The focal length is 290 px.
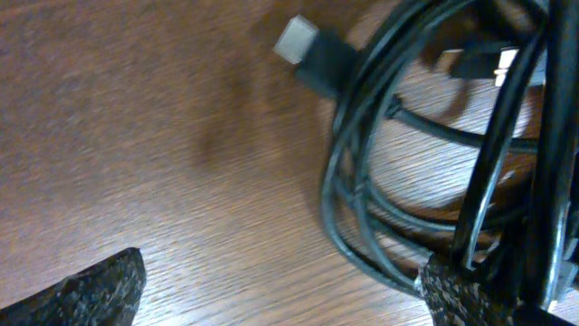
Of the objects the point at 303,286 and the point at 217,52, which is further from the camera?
the point at 303,286

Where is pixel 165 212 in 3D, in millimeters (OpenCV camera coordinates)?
(-53, 21, 124)

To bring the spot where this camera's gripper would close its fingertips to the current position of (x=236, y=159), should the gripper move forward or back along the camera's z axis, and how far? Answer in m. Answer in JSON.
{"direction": "forward", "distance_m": 0.026}

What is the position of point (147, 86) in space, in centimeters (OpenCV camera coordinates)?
(-5.5, -2.9, 11.1)

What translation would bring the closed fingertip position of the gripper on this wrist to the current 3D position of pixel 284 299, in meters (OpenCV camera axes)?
(-0.002, 0.031, 0.044)

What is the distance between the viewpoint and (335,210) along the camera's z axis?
128 millimetres

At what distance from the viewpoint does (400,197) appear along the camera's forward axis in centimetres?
13.0

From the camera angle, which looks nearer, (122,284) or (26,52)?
(122,284)

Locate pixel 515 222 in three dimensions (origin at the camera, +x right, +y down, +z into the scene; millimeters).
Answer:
(100, 26, 130)

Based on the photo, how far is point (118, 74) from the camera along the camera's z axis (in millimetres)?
110

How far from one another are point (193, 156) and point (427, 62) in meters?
0.10

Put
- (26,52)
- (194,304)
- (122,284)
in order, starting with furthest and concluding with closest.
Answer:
(194,304)
(26,52)
(122,284)

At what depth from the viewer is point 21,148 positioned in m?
0.11

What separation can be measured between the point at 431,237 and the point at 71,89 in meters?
0.16

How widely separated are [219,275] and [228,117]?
0.237 feet

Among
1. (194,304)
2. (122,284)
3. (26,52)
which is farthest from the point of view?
(194,304)

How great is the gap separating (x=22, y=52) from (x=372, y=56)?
125 millimetres

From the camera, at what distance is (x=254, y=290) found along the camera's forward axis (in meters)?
0.14

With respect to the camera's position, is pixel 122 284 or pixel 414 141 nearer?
pixel 122 284

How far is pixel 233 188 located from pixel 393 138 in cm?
7.0

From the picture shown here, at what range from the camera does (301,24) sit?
10.0cm

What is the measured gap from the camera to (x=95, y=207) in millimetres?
122

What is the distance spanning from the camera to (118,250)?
0.417ft

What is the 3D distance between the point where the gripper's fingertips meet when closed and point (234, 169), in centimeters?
4.7

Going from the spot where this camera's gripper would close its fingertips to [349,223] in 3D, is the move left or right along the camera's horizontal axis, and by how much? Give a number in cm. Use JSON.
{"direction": "right", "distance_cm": 2.8}

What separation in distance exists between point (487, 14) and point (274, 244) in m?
0.13

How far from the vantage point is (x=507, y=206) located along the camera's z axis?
0.436ft
